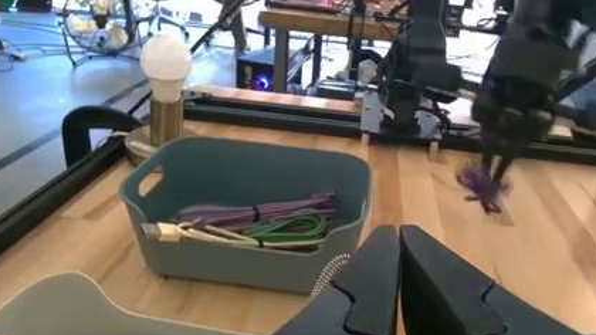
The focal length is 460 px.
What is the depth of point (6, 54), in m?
3.722
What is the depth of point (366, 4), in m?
1.910
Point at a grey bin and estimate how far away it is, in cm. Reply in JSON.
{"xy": [230, 172], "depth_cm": 48.6}
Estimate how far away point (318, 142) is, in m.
0.710
